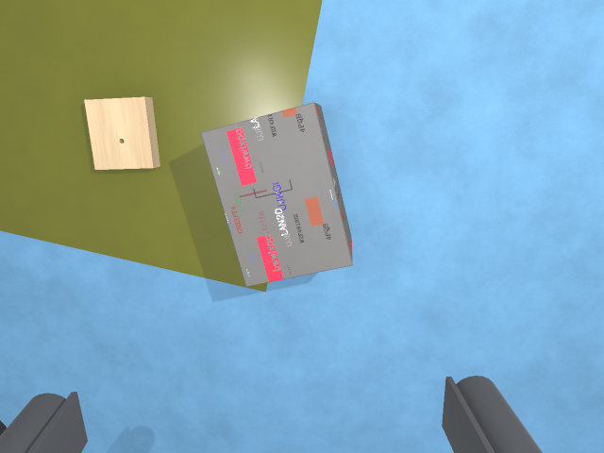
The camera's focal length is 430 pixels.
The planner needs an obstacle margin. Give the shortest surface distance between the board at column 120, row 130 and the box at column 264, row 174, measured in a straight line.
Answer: 8 centimeters
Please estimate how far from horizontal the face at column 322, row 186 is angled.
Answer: 0 degrees
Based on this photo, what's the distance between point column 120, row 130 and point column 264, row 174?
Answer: 18 centimeters
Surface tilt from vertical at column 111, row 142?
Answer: 90 degrees
